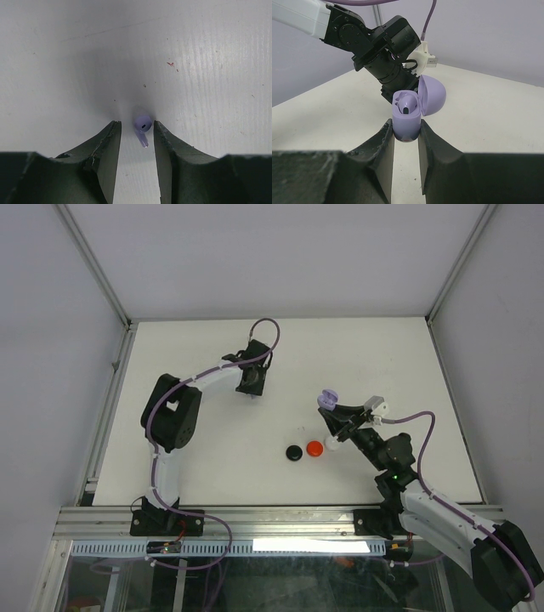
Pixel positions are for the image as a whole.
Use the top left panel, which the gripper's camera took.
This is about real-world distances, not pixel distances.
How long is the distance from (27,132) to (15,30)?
9.4 cm

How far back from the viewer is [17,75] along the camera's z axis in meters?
0.145

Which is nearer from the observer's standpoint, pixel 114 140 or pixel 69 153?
pixel 69 153

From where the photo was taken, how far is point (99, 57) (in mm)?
135

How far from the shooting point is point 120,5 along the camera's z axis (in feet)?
0.397

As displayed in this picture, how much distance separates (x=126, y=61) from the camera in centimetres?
13.5

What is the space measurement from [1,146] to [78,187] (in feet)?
0.559

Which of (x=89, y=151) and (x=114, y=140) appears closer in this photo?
(x=89, y=151)

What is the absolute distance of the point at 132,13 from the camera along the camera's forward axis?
0.122m

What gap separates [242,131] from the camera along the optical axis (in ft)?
0.488

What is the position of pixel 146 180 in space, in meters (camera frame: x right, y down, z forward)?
(0.011, 0.081, 0.176)

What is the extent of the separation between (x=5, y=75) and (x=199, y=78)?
0.168 m

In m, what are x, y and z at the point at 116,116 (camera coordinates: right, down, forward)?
(-0.018, 0.012, 0.152)

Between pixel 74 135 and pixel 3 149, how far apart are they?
0.276 ft

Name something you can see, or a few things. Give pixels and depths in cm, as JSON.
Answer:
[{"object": "lavender earbud", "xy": [143, 124], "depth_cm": 14.9}]

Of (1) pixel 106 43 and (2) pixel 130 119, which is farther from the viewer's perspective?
(2) pixel 130 119

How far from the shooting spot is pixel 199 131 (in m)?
0.152

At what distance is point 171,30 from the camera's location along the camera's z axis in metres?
0.124
